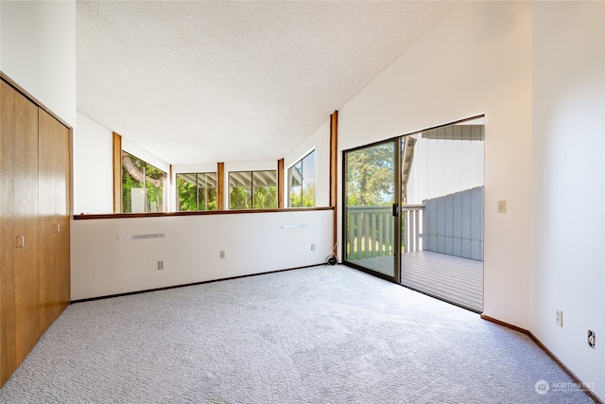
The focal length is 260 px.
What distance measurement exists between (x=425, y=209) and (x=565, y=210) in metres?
3.94

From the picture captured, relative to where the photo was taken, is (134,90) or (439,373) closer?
(439,373)

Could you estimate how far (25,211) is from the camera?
75.5 inches

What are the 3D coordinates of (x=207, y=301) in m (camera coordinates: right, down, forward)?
(-1.06, 1.11, 2.93)

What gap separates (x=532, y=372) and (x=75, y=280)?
13.8 feet

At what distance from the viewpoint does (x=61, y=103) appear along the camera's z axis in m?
2.55

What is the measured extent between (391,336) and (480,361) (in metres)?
0.61

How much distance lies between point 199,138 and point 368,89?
4190 mm

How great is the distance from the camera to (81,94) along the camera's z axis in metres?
4.06

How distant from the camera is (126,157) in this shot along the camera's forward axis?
6.39 m

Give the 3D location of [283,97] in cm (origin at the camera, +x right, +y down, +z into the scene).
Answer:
(-32, -173, 438)

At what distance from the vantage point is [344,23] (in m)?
2.82

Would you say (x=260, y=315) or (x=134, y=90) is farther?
(x=134, y=90)

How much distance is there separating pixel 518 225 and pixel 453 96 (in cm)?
139

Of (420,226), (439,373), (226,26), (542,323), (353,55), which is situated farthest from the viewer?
(420,226)

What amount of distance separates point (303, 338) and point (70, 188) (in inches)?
113

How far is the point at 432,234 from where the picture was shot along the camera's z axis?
550cm

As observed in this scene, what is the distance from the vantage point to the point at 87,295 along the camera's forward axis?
2959 millimetres

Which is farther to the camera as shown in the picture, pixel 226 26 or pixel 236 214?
pixel 236 214

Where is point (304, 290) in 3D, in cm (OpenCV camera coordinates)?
(3, 110, 327)

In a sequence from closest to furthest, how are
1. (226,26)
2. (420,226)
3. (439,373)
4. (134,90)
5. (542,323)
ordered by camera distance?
(439,373)
(542,323)
(226,26)
(134,90)
(420,226)

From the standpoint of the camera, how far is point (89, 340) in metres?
2.12

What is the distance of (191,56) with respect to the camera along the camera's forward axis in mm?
3234
